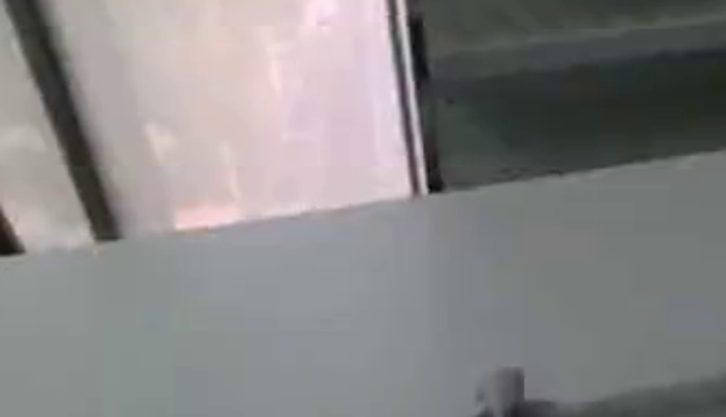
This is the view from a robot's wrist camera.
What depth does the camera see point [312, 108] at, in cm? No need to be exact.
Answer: about 154 cm
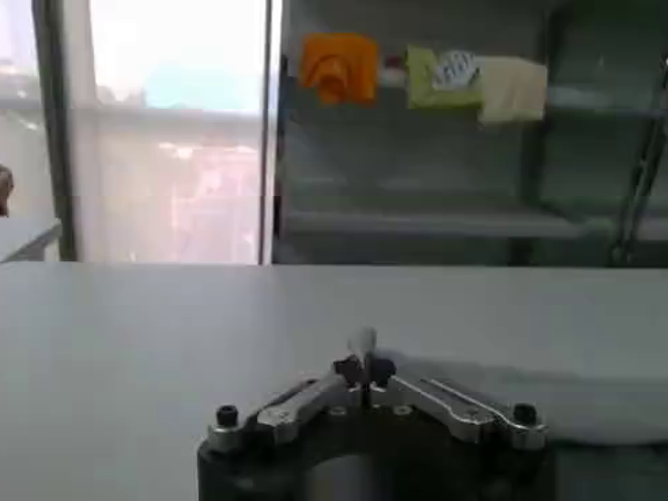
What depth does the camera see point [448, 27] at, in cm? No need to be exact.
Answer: about 145 cm
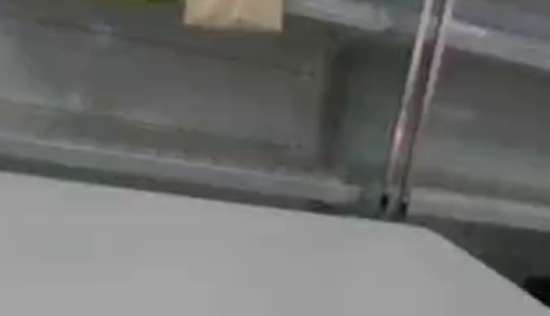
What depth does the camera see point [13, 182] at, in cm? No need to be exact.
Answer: about 58 cm
